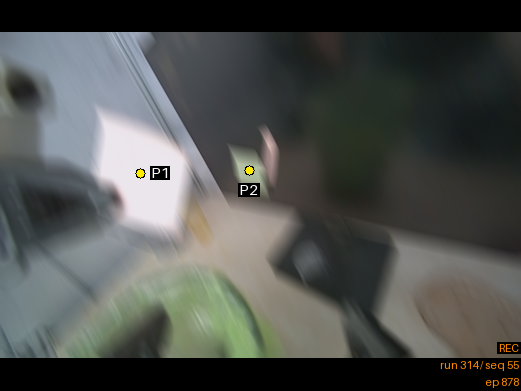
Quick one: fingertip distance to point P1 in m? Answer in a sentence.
Measured at the fingertips, my distance to point P1 is 0.124 m.

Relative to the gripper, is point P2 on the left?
Yes.

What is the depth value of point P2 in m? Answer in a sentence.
The image puts point P2 at a depth of 0.380 m.

